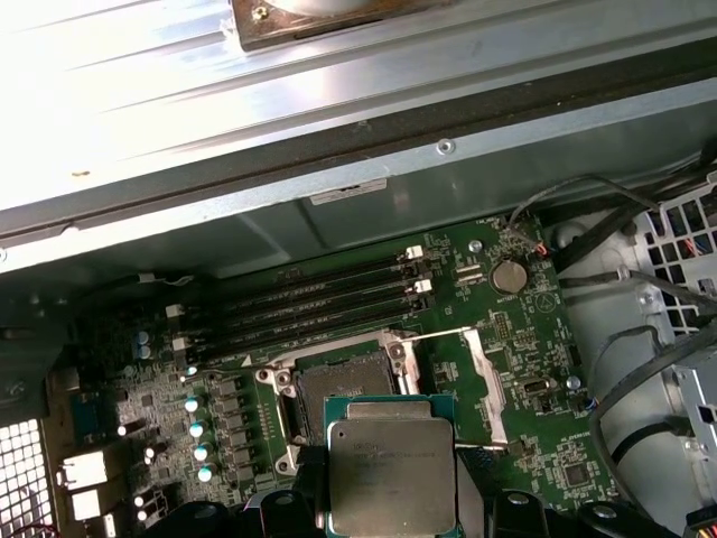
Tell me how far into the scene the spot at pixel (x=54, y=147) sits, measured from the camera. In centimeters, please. 30.8 cm.
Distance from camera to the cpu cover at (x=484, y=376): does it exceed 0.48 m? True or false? False.
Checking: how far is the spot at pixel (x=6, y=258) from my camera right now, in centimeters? 13.2 cm.
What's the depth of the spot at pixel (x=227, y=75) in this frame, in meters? 0.310 m.
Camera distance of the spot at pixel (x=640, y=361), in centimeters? 27.8 cm.
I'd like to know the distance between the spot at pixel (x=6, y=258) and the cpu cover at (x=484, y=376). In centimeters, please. 23.7 cm.
